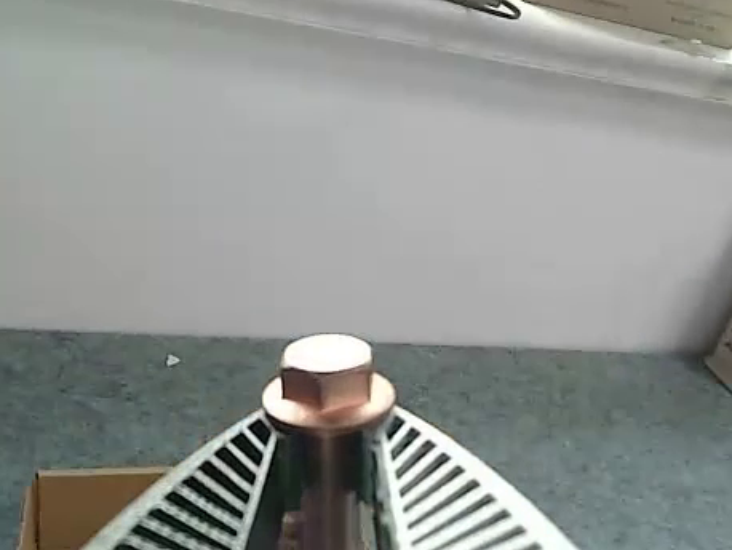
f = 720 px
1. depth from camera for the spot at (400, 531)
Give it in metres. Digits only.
0.094
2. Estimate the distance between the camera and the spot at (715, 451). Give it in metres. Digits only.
0.567
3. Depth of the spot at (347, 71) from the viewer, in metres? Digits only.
0.468
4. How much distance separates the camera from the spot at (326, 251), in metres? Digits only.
0.531
